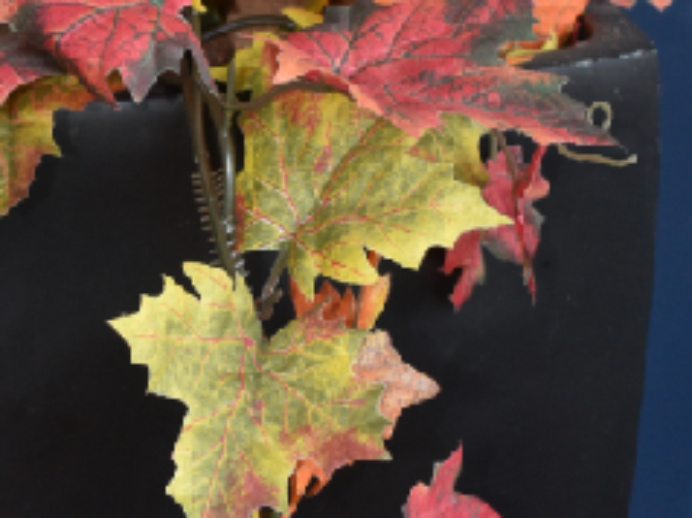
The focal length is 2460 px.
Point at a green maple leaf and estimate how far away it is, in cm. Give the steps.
Location: (251, 397)
Edges: (164, 286), (327, 475)
Size in pixels = √((327 − 164)² + (475 − 286)²) = 250 px
Actual size ≈ 10.0 cm
Distance from the camera = focal length × actual size ÷ size in pixels = 2460 × 10.0 ÷ 250 = 98.4 cm
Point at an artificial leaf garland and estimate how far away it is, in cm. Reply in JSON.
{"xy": [306, 170], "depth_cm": 103.2}
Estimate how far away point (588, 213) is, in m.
1.135
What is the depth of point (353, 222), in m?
1.011
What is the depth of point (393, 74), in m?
0.989
